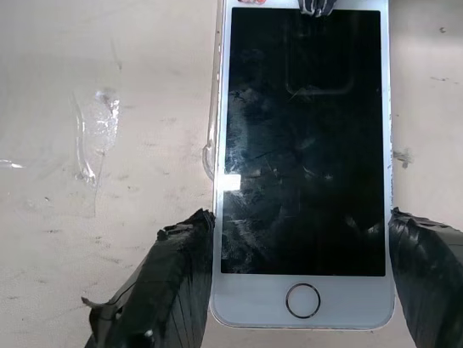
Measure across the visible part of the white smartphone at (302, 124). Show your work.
Actual size ≈ 9.6 cm
Edges: (302, 14), (302, 328)
Size in the image = 328 - 14 = 314 px
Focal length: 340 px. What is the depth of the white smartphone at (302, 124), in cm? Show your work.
Depth = focal length × actual size / size in the image = 340 × 9.6 / 314 = 10.4 cm
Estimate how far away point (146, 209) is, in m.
0.119
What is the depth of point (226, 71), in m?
0.107
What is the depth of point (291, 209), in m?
0.101
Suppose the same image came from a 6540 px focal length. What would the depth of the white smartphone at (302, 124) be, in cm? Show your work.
Depth = focal length × actual size / size in the image = 6540 × 9.6 / 314 = 199.9 cm
